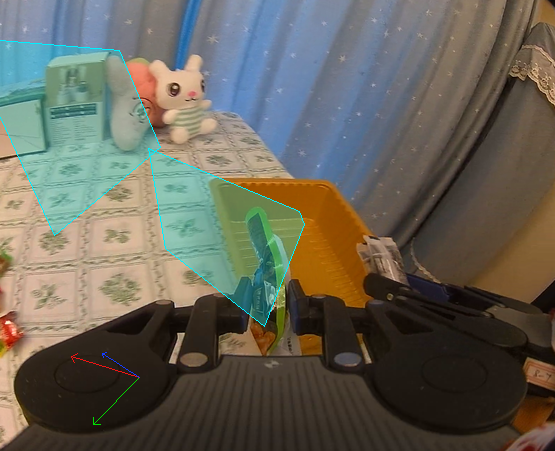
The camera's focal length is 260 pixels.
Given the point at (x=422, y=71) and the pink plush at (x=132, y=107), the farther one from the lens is the point at (x=422, y=71).
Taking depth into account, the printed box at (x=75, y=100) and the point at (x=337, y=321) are 58.3 centimetres apart.
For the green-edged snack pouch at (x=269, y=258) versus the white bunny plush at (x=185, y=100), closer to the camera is the green-edged snack pouch.
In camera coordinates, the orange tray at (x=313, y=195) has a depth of 44.4 centimetres.
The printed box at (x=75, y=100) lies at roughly 36.7 centimetres from the camera.
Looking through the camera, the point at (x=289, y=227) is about 43.7 centimetres away.
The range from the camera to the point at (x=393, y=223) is 120.5 centimetres.
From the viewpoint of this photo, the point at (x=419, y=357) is 5.6 centimetres away.
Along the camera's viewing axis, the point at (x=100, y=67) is 35.3 centimetres out.
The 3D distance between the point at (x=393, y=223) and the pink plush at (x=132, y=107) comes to 117.6 centimetres.
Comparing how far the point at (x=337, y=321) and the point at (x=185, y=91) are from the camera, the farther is the point at (x=185, y=91).
